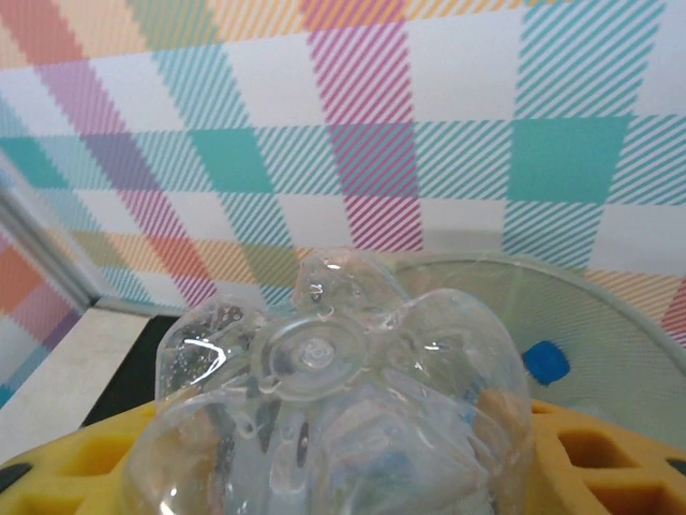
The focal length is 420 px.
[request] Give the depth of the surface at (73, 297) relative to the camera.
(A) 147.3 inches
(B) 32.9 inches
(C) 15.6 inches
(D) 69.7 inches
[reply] B
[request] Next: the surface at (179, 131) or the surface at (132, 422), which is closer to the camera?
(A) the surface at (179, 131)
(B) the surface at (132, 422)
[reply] B
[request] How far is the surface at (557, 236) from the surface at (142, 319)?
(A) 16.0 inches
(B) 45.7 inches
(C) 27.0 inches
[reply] C
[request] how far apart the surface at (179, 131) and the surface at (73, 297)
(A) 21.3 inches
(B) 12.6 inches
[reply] A
